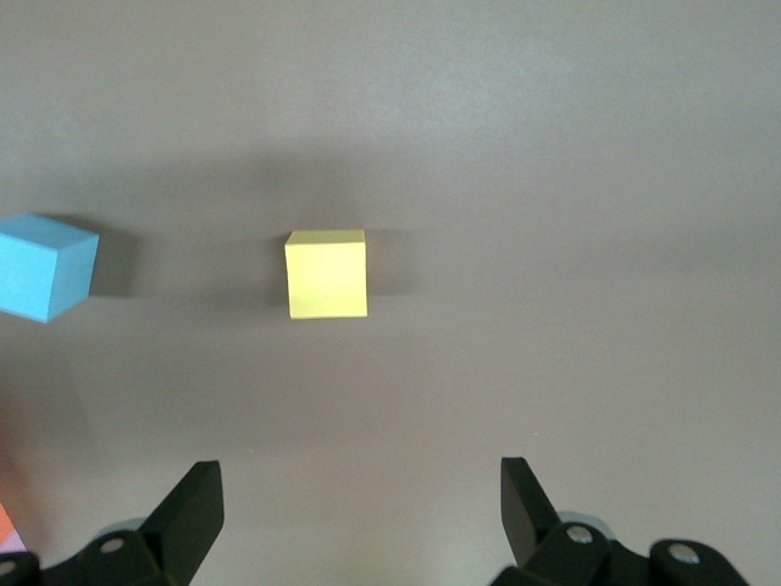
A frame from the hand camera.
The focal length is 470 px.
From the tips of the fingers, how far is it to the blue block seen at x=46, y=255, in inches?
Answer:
12.6 inches
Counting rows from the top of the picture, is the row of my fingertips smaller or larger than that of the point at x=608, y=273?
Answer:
Larger
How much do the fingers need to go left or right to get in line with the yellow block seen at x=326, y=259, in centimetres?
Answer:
Left by 3.9 centimetres
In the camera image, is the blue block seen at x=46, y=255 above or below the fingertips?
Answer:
Above
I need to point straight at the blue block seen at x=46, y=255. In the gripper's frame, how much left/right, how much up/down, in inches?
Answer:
Left by 9.6 inches, up by 2.6 inches
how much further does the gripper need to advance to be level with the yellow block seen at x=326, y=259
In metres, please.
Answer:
0.209 metres
